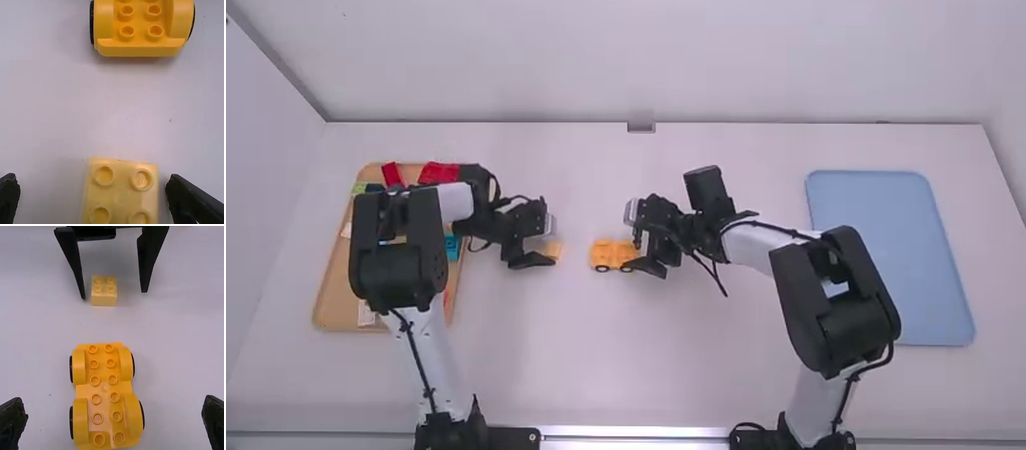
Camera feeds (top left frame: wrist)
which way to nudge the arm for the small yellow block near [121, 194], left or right right
